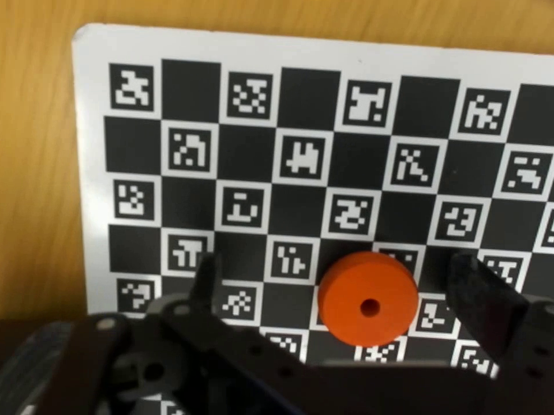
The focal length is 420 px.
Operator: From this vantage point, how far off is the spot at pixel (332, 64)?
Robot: roughly 14.1 centimeters
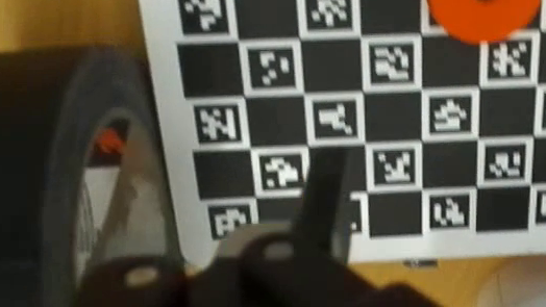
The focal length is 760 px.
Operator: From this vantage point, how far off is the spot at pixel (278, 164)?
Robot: roughly 27.5 centimeters
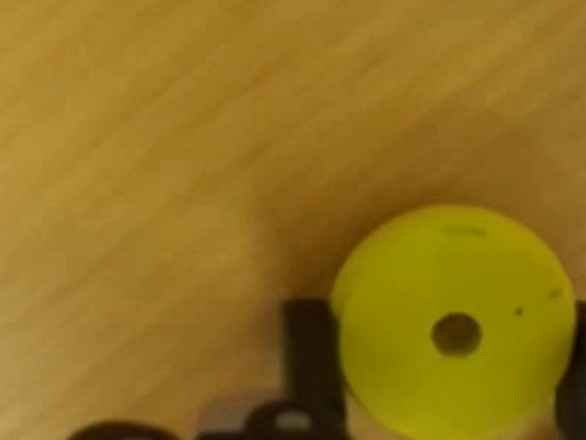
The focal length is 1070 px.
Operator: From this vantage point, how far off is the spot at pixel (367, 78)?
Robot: roughly 16.2 centimeters
